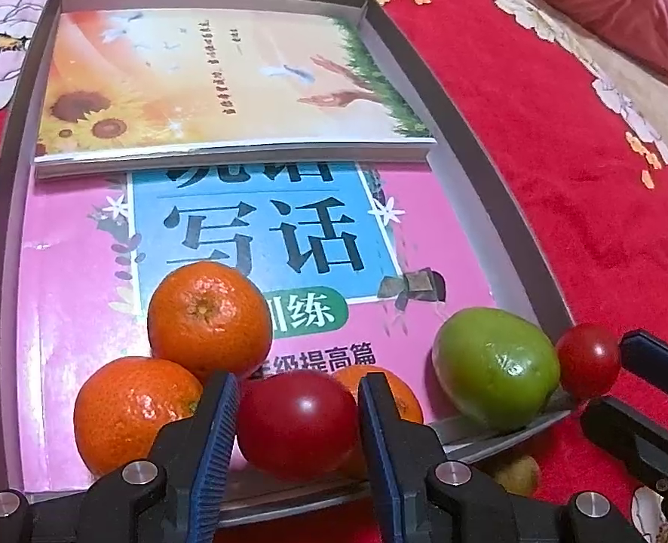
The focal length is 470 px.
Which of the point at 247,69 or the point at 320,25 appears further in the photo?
the point at 320,25

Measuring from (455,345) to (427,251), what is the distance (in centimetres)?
6.5

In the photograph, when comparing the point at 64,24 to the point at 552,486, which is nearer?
the point at 552,486

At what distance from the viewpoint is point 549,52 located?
38.8cm

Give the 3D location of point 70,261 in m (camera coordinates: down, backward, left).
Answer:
(-0.004, -0.161, 0.102)

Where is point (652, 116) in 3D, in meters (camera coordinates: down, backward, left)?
(-0.188, -0.456, -0.400)

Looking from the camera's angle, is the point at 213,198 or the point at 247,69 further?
the point at 247,69

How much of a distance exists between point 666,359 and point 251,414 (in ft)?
0.526

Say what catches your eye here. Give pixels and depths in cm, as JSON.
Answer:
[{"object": "sunflower cover", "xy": [229, 88], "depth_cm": 22.8}, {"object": "pink workbook", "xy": [237, 239], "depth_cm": 19.0}]

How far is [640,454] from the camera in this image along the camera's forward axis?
0.118 m

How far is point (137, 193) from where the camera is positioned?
0.186 metres

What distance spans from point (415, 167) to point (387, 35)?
0.363ft

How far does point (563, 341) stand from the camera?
0.166m

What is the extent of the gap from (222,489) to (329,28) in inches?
11.73

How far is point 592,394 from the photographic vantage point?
6.22 inches

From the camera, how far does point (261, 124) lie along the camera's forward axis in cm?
21.6

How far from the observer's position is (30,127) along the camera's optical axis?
0.173 metres

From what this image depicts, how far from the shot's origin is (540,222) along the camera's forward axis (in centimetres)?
26.0
